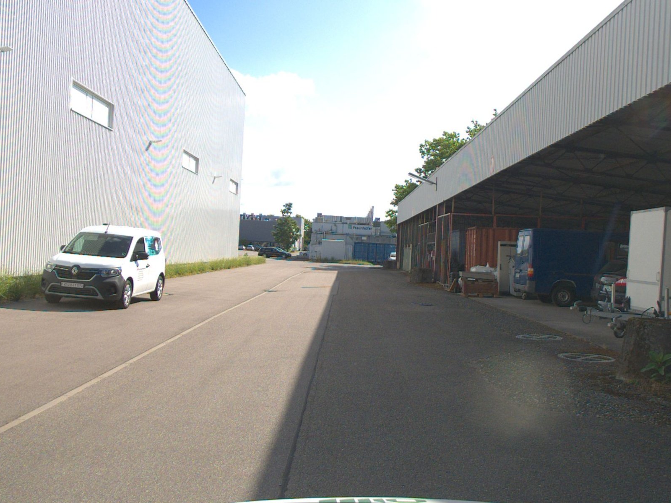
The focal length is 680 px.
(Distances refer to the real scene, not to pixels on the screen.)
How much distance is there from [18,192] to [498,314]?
14115mm

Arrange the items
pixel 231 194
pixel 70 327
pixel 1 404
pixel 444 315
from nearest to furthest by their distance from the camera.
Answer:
pixel 1 404, pixel 70 327, pixel 444 315, pixel 231 194

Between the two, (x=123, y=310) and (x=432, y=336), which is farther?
(x=123, y=310)

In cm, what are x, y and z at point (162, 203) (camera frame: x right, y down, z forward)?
(-908, -237, 3550)

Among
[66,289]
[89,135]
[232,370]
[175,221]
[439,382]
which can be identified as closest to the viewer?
[439,382]

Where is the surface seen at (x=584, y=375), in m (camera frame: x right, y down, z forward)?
(3.15, 1.50, 8.55)

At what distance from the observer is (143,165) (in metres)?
31.9

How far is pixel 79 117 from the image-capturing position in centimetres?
2410

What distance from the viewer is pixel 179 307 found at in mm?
16791

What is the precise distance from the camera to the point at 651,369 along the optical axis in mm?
7936

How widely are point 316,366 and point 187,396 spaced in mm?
2207

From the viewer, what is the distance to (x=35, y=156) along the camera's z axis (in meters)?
20.9

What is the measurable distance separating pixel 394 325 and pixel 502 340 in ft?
8.86

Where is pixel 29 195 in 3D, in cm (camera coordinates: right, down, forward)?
(-931, -163, 2065)

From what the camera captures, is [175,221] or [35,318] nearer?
[35,318]

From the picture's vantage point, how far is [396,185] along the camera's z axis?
71687 millimetres

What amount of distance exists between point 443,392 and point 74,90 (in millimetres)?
20650

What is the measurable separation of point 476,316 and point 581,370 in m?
7.66

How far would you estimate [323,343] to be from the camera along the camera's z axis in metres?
11.2

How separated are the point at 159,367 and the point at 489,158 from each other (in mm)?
15786

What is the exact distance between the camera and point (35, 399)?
22.5 feet

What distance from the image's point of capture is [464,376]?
8.46m

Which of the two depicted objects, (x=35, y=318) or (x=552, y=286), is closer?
(x=35, y=318)
